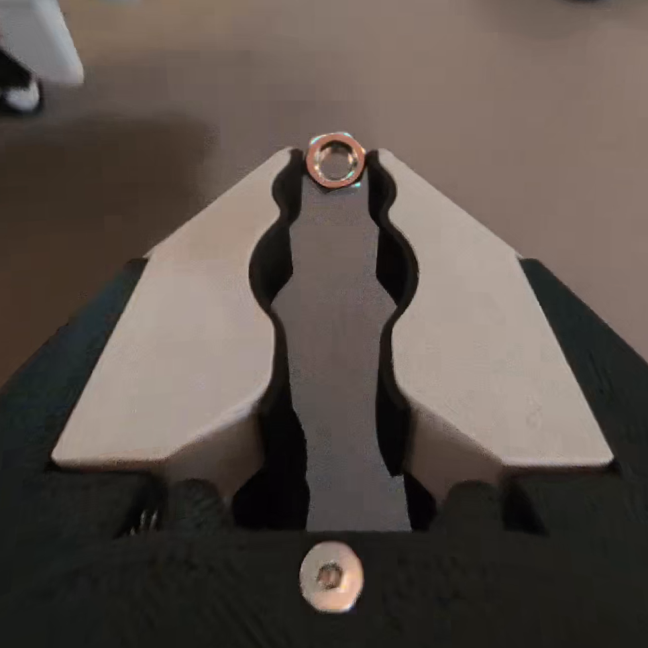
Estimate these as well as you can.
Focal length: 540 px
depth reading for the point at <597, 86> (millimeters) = 227
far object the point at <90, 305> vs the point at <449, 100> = point at <449, 100>
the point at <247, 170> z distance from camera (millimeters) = 220
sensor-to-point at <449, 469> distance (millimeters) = 74
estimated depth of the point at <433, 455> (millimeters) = 75
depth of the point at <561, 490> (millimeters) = 66
